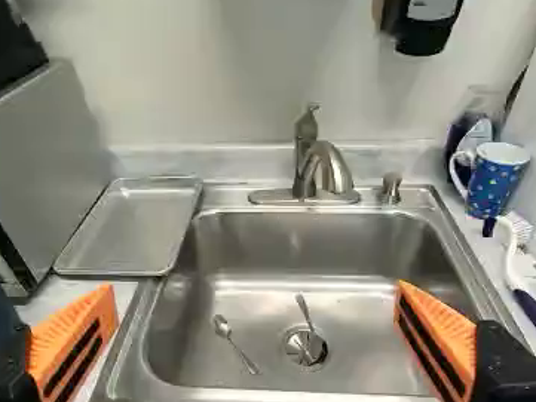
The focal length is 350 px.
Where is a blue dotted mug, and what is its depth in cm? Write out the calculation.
Location: (498, 162)
Endpoints: (483, 145), (504, 208)
Size in the image = √((504 − 483)² + (208 − 145)²) = 66 px
Physical size ≈ 13.3 cm
Depth = focal length × physical size ÷ size in the image = 350 × 13.3 ÷ 66 = 70.5 cm
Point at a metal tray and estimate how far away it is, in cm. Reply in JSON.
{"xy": [131, 236], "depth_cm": 74.5}
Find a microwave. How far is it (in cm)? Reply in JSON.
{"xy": [3, 180], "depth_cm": 53.2}
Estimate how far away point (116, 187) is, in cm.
87.3
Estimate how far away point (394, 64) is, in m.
0.738
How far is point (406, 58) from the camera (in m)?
0.728
